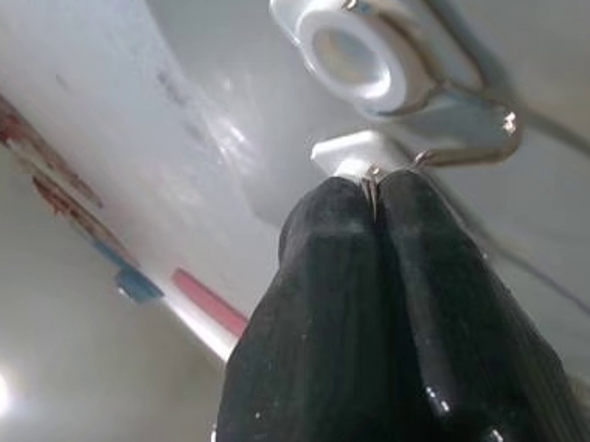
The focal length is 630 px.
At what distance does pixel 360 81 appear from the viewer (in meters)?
0.136

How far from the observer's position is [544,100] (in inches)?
4.51

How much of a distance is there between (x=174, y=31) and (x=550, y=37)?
14.9 cm

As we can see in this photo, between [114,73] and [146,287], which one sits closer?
[114,73]

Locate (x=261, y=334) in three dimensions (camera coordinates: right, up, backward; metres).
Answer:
(-0.003, -0.012, -0.067)

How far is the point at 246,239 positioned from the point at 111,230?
0.572 m

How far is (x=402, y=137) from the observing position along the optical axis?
162 mm

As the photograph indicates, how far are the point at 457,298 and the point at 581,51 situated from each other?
0.182 feet

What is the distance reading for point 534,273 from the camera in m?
0.178

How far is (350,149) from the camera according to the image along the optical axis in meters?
0.173

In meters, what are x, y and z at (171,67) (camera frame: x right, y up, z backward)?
(-0.049, 0.061, -0.247)

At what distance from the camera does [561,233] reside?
148mm

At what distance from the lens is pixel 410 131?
15.8 cm

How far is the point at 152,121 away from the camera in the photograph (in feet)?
1.096

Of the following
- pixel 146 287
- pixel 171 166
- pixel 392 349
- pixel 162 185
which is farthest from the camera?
pixel 146 287

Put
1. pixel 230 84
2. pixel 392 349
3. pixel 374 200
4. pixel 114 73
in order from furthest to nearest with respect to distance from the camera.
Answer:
pixel 114 73 → pixel 230 84 → pixel 374 200 → pixel 392 349

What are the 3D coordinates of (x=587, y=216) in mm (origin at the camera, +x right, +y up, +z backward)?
(64, 1, -134)

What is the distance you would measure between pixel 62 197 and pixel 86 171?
0.882 feet

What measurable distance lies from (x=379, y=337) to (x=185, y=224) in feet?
1.516

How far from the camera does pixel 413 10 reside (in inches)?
4.44

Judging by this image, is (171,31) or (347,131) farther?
(171,31)

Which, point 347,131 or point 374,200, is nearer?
point 374,200
